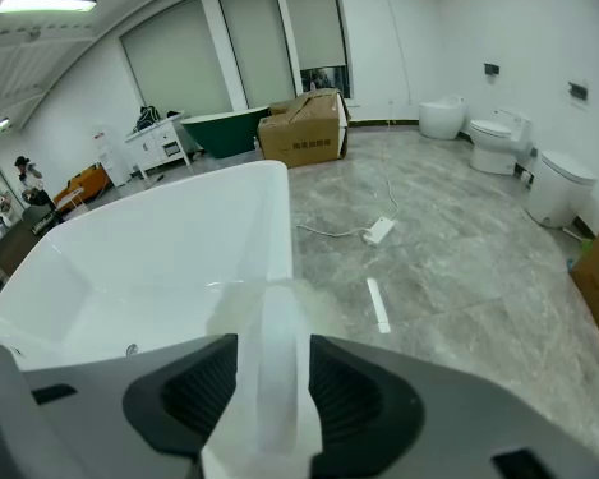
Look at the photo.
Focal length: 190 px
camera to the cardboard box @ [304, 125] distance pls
Looks like 1.61 m.
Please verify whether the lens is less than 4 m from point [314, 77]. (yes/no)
Yes
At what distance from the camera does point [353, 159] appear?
Its depth is about 1.91 m.
